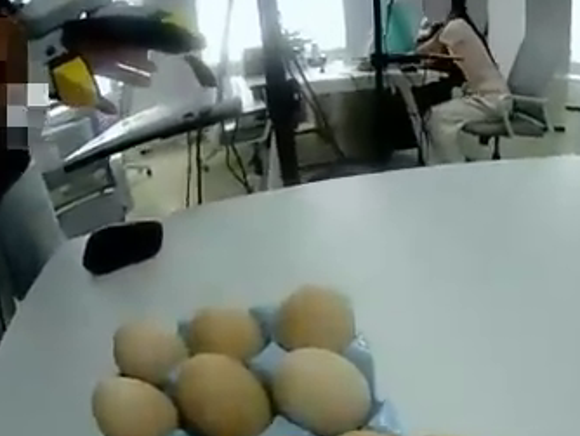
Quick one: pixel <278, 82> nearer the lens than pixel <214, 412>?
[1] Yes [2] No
2

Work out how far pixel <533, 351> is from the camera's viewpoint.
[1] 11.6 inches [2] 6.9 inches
2

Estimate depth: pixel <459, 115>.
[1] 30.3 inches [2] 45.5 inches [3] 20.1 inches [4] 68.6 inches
4

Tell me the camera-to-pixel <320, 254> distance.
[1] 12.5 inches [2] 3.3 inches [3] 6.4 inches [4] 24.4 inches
1

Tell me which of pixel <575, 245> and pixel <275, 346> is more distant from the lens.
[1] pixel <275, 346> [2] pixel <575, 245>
2

